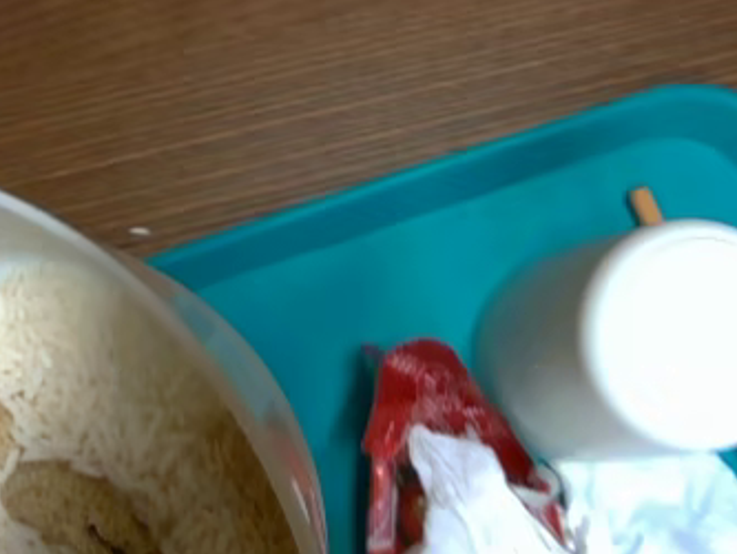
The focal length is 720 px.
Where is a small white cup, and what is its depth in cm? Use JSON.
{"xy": [647, 333], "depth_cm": 17.1}
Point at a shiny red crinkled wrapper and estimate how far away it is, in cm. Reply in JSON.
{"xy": [426, 388], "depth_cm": 21.8}
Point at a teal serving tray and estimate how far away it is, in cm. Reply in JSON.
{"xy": [372, 267], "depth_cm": 25.7}
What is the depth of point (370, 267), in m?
0.257
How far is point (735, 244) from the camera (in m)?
0.172
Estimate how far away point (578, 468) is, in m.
0.240
